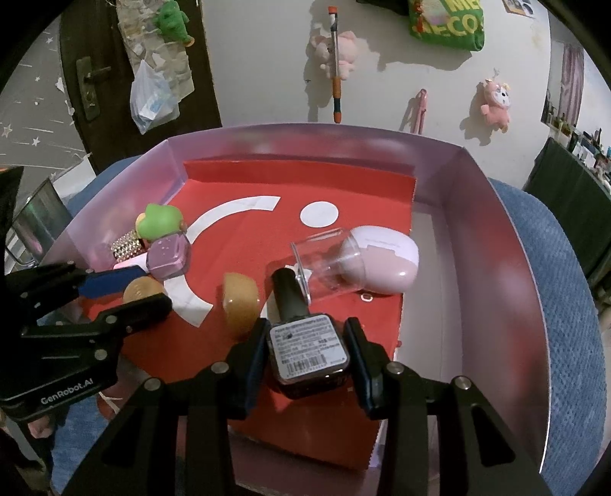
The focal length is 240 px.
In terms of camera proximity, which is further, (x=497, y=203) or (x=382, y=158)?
(x=382, y=158)

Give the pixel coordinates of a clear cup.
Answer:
(325, 263)

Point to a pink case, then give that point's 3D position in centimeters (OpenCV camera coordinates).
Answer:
(386, 260), at (4.6, -0.3, 13.0)

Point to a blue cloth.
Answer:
(565, 275)

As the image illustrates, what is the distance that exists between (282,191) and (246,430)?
0.651 feet

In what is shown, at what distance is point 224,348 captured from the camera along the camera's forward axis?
0.13 metres

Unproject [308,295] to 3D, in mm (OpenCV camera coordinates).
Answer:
(1, 18, 134)

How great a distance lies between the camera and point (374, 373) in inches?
3.00

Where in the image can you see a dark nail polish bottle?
(306, 343)

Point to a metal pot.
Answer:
(34, 218)

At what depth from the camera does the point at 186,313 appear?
5.69 inches

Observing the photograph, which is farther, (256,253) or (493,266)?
(256,253)

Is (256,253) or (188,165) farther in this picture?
(188,165)

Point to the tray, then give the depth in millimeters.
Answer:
(497, 244), 98 millimeters

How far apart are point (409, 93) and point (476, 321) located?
1109mm

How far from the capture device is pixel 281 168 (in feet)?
0.69

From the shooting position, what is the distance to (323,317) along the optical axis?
0.359 feet

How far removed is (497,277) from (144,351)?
0.723 feet

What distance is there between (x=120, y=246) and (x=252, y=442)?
0.627 feet

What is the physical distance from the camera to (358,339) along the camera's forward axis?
0.10 meters

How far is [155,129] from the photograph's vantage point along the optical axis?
0.70 metres

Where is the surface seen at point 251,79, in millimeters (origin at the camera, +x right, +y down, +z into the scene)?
(-276, -945, 896)

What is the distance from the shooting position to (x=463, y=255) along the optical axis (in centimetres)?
14.2
